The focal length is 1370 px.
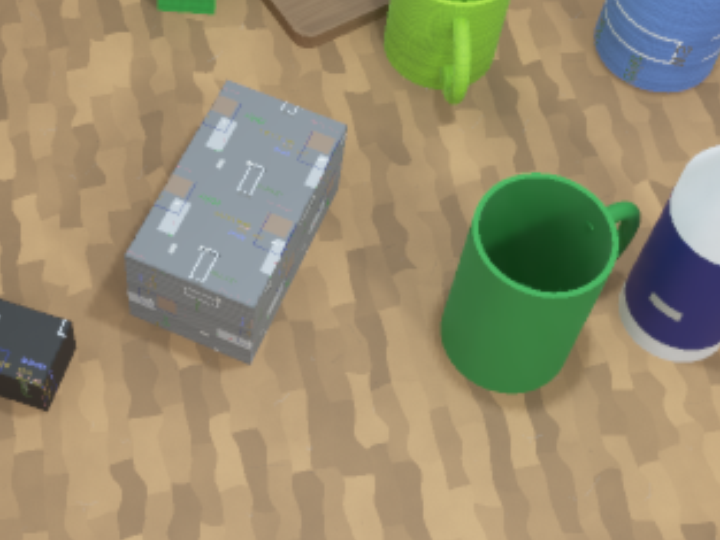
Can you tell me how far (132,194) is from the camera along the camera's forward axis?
2.632ft

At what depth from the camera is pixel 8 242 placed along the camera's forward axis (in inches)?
30.64

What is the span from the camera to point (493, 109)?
33.78 inches

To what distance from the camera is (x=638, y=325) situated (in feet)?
2.540

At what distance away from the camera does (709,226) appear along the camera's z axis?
2.223ft

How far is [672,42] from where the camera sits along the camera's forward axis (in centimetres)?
82.7

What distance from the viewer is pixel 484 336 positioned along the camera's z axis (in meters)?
0.720
